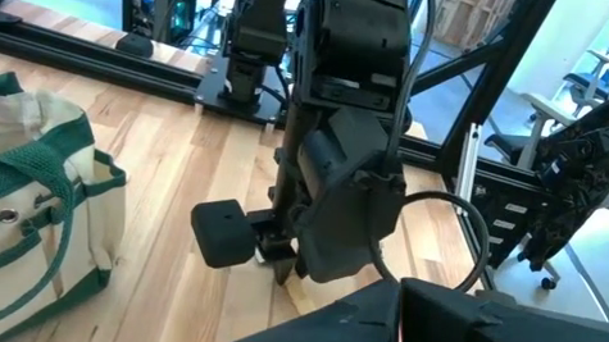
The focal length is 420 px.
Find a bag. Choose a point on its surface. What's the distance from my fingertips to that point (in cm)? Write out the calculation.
Where the fingertips would meet: at (400, 299), depth ≈ 11.0 cm
Bag: at (39, 186), depth ≈ 25.0 cm
Forward = object depth - fingertip depth = 25.0 - 11.0 = 14.0 cm
Right of the fingertips ≈ -20.6 cm
Down from the fingertips ≈ -4.4 cm
Distance = √(forward² + right² + down²) = √(14.0² + (-20.6)² + (-4.4)²) = 25.3 cm
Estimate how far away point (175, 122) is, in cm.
58.0
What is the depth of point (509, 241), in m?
0.845
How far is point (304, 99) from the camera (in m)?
0.293
